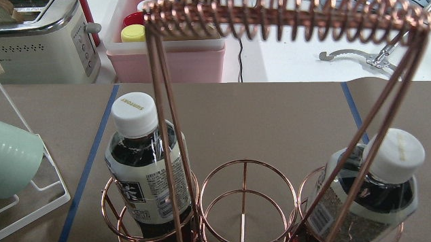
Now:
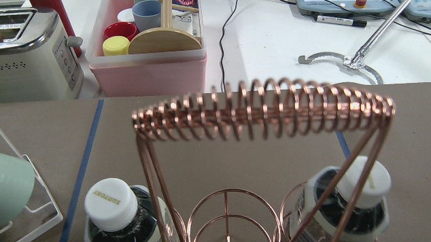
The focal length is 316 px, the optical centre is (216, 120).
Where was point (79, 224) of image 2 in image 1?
[86, 205]
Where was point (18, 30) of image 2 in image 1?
[38, 13]
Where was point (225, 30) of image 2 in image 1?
hidden
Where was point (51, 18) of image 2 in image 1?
[71, 4]
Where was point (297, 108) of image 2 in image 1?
moved
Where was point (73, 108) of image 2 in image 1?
[87, 92]
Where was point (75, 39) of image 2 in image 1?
[94, 26]
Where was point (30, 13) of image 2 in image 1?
out of view
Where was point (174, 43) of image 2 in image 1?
hidden
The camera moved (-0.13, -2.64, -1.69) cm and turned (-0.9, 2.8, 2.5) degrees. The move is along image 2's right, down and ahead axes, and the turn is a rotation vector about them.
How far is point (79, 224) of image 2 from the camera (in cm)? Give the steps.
Match in image 1: (86, 205)
Lens distortion: small
Without the rotation = (86, 205) rotated by (0.9, -2.8, -2.5) degrees = (72, 207)
Disparity in y = 207 - 224 = -17 px
Pixels from centre = 207 - 120 = 87 px
Depth = (focal length * move down - pixels from centre * move ahead) / disparity = (316 * (-2.64) - 87 * (-1.69)) / (-17) = (-834.24 - (-147.03)) / (-17) = -687.21 / (-17) = 40.4 cm
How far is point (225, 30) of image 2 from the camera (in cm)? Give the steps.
Match in image 1: hidden, so can't triangulate
Depth ≈ 89.4 cm
